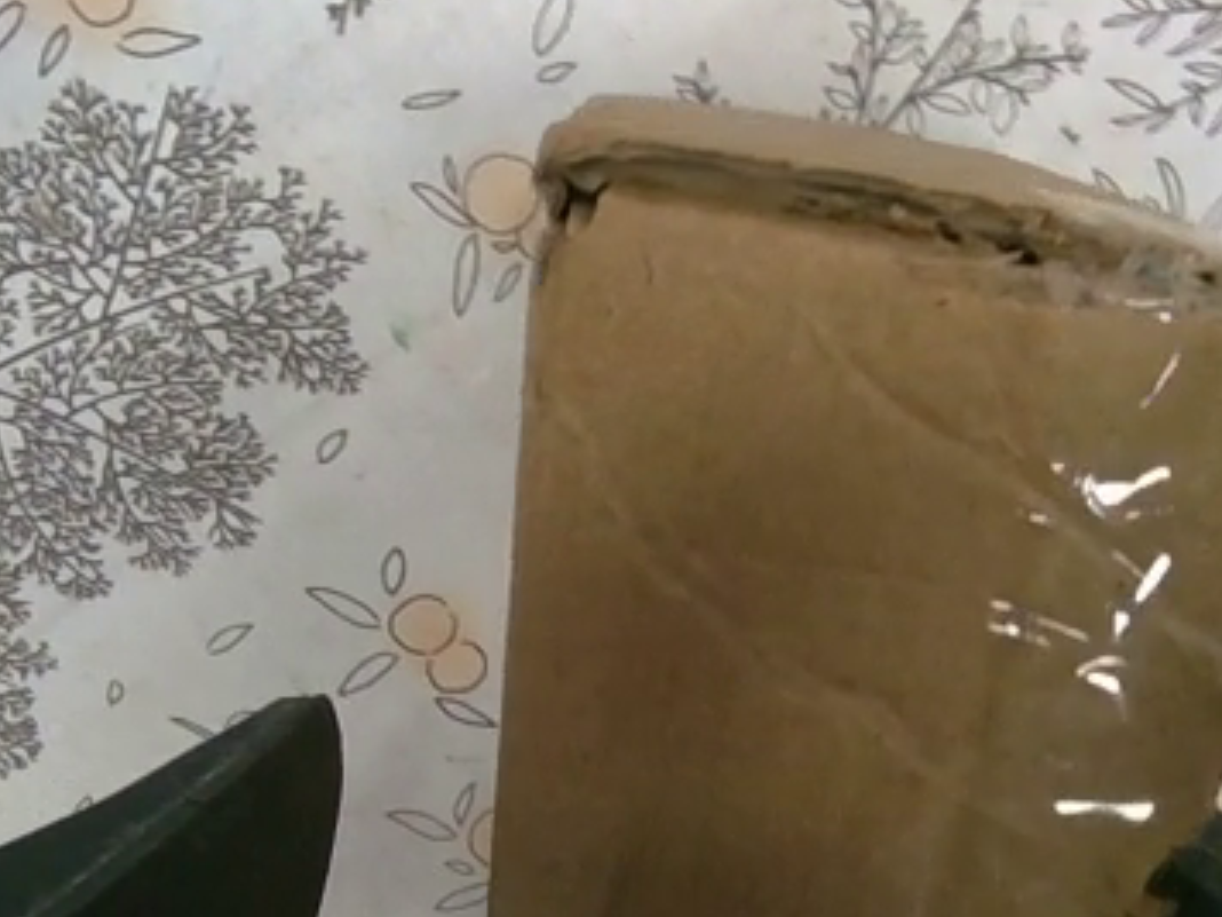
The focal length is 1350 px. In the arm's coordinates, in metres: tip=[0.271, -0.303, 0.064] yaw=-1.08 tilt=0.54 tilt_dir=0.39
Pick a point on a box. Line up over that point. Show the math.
Box: pixel (925, 472)
Where the gripper would land: (667, 734)
Error right in the picture ≈ 0.015 m
Error up in the picture ≈ 0.044 m
Picture right, in the arm's axes = (cos(yaw), sin(yaw)) = (cos(-1.08), sin(-1.08)) = (0.471, -0.882)
Picture up, in the arm's axes = (-sin(yaw), cos(yaw)) = (0.882, 0.471)
Move = error right * picture right + error up * picture up = 0.015 * (0.471, -0.882) + 0.044 * (0.882, 0.471) = (0.046, 0.007) m
Target = tip + move = (0.271, -0.303) + (0.046, 0.007) = (0.317, -0.296) m
Length of the move = sqrt(0.046^2 + 0.007^2) = 0.047 m
Lined up before the move (within 0.02 m)? 0.047 >= 0.02, so no
